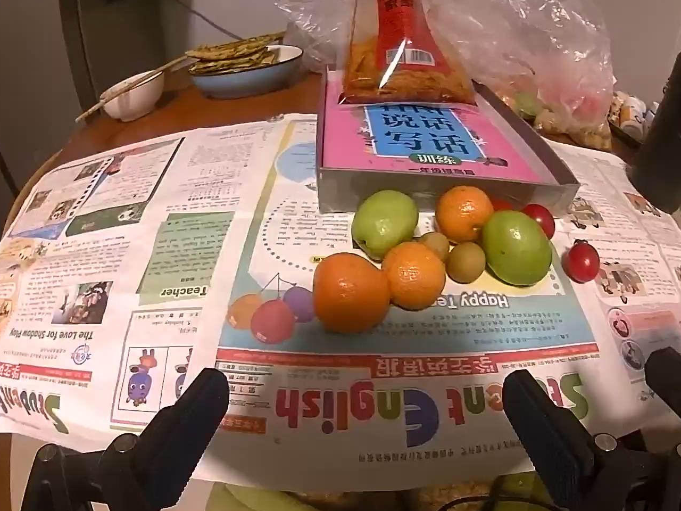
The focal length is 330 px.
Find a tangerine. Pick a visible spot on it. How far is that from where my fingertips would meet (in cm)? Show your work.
Where the fingertips would meet: pixel (368, 362), depth ≈ 13.1 cm
Tangerine: pixel (350, 289), depth ≈ 16.1 cm
Ahead = object depth − fingertip depth = 16.1 − 13.1 = 3.0 cm
Right of the fingertips ≈ -0.9 cm
Down from the fingertips ≈ -2.9 cm
Distance = √(ahead² + right² + down²) = √(3.0² + (-0.9)² + (-2.9)²) = 4.3 cm
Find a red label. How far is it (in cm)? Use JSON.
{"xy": [403, 29], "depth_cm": 32.2}
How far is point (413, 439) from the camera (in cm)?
14.6
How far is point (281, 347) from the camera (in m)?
0.172
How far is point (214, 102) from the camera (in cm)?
38.9
